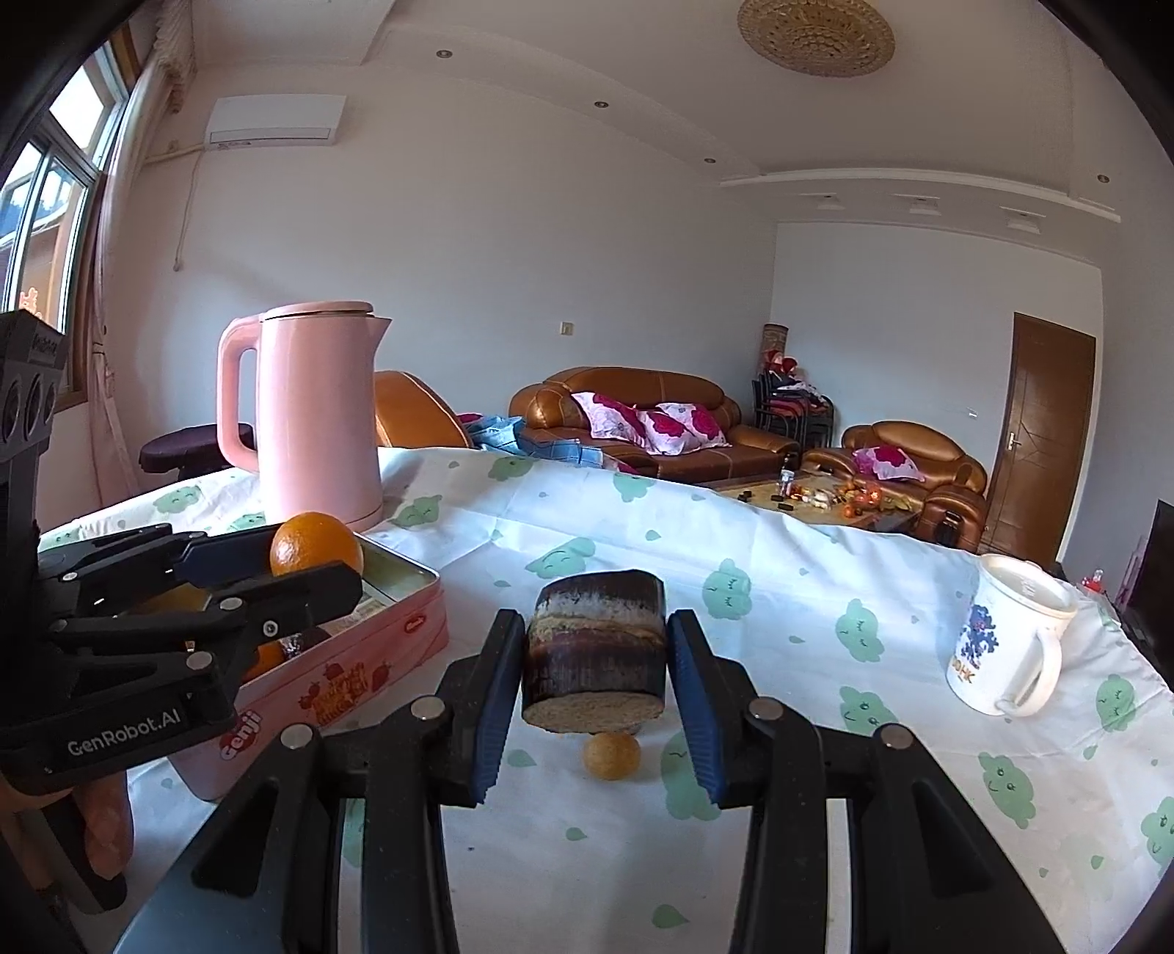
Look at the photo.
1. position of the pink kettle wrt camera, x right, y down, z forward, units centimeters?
-26.0, -4.4, 36.5
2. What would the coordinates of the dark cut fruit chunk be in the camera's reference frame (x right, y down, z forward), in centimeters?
0.0, 3.8, 9.6
